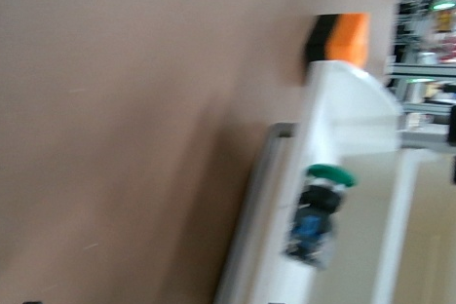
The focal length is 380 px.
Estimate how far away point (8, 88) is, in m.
0.172
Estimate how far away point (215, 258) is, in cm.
40.2
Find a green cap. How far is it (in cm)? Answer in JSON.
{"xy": [337, 174], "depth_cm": 29.3}
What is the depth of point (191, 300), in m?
0.371
